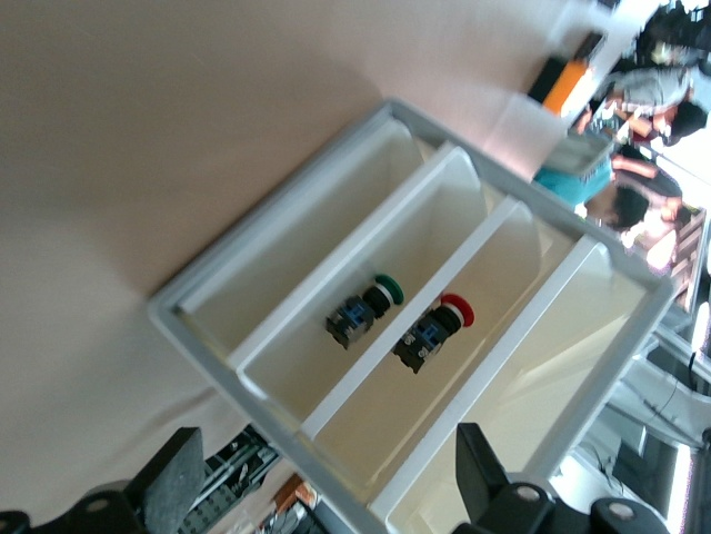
Locate a green-capped button and estimate the distance from the camera (centimetres). Answer: x=361, y=313, 41.0 cm
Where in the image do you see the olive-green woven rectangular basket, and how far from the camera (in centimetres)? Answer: No olive-green woven rectangular basket in this image
What's the 3D distance pixel x=297, y=96 to pixel x=359, y=18? Use centimetres. Leave out the unit. Answer: 7.1
How far do you reckon pixel x=388, y=235 is from pixel x=64, y=427? Use centimetres. Leave out the unit. Answer: 31.4
